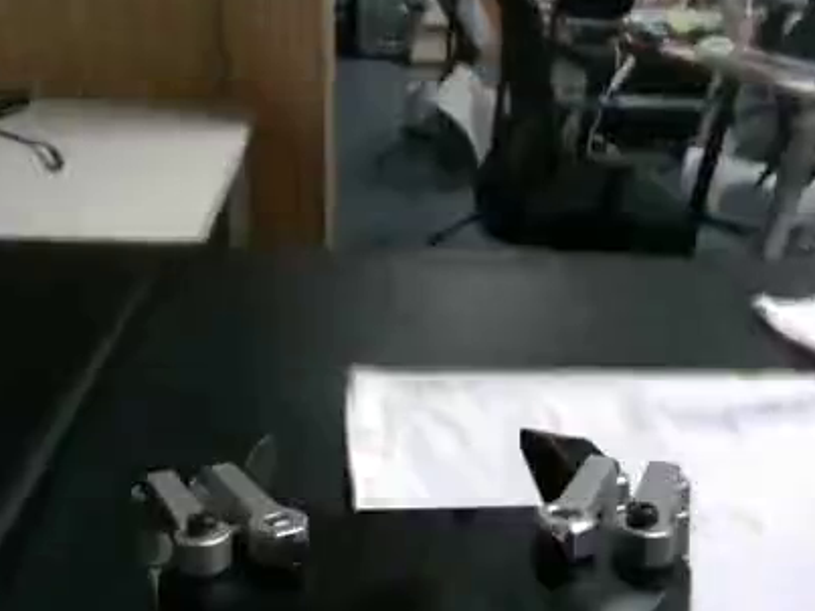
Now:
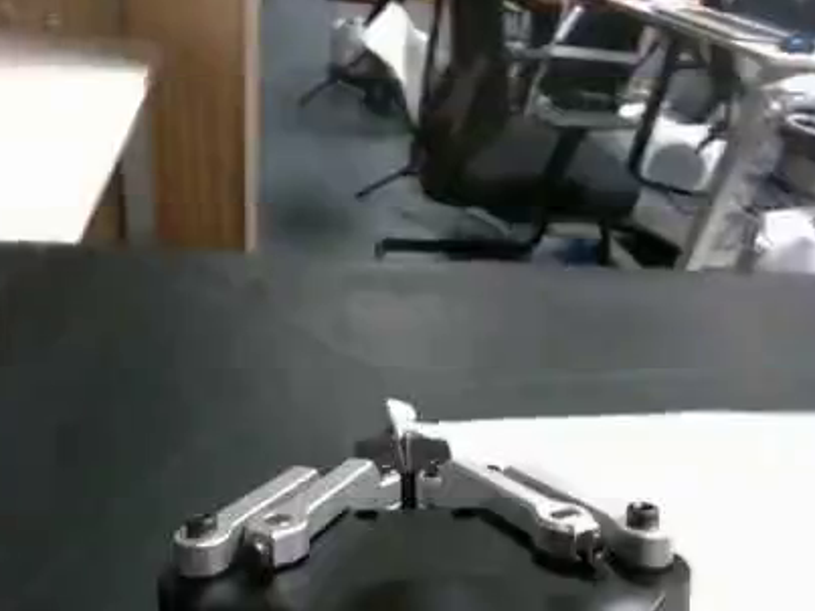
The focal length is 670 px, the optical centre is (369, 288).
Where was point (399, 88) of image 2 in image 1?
[467, 141]
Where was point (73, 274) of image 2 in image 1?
[206, 265]
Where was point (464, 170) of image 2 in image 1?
[524, 212]
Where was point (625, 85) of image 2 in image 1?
[695, 132]
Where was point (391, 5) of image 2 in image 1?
[459, 67]
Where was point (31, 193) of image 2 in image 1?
[168, 213]
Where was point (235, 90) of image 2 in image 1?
[315, 140]
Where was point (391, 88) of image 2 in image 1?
[461, 143]
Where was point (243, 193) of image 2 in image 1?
[323, 225]
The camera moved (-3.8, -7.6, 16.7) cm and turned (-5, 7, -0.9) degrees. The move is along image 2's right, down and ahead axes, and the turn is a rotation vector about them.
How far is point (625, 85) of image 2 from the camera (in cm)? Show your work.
In image 1: (695, 132)
Lens distortion: small
Without the rotation = (695, 132) rotated by (5, -7, 0.9) degrees = (608, 83)
Shift in x = 608 − 625 = -17 px
Pixels from centre = 608 − 369 = 239 px
Depth = (focal length × move right − pixels from centre × move ahead) ÷ shift = (670 × (-3.8) − 239 × 16.7) ÷ (-17) = (-2546 − 3991.3) ÷ (-17) = -6537.3 ÷ (-17) = 384.5 cm
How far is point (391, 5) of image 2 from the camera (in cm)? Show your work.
In image 1: (459, 67)
Lens distortion: small
Without the rotation = (459, 67) rotated by (5, -7, 0.9) degrees = (382, 3)
Shift in x = 382 − 391 = -9 px, too small to triangulate
Estimated depth ≈ 337.2 cm
